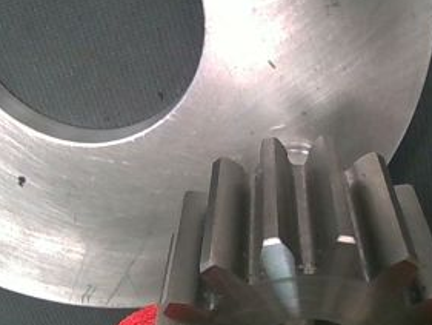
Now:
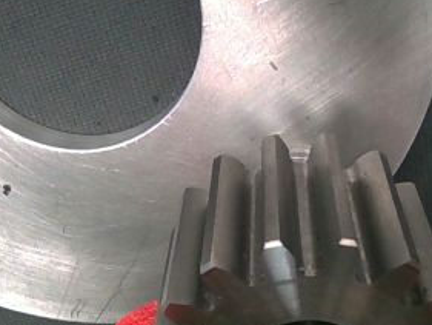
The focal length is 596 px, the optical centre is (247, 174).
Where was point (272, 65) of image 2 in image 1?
[271, 64]
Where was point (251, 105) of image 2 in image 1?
[251, 101]
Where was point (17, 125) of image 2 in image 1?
[31, 120]
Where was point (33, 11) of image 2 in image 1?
[46, 13]
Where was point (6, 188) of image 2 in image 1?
[21, 179]
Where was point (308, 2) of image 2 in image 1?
[304, 4]
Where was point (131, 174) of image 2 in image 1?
[138, 166]
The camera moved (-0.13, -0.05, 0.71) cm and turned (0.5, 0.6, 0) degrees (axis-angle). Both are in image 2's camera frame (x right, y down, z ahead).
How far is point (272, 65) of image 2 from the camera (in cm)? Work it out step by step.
Same point in image 1: (271, 64)
Lens distortion: small
Without the rotation = (271, 64) rotated by (-0.5, -0.6, 0) degrees = (265, 69)
Disparity in x = 265 - 272 = -7 px, too small to triangulate
Depth by eye ~ 10.6 cm
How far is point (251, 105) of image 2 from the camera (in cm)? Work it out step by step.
Same point in image 1: (251, 101)
Lens distortion: small
Without the rotation = (251, 101) rotated by (-0.5, -0.6, 0) degrees = (245, 106)
Disparity in x = 245 - 251 = -6 px, too small to triangulate
Depth by eye ~ 10.9 cm
